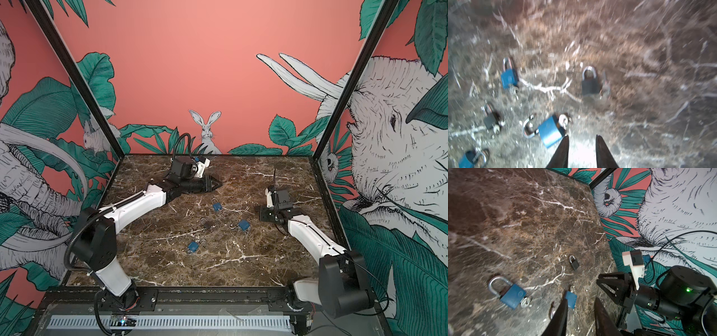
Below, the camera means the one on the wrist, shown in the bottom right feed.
Input: Gripper needs to go left or right to reach the key at (526, 300)?
Output: Left
Input: How far away from the viewer does the key at (526, 300) sit? Say it as you would aloud.
Output: Twenty-two centimetres
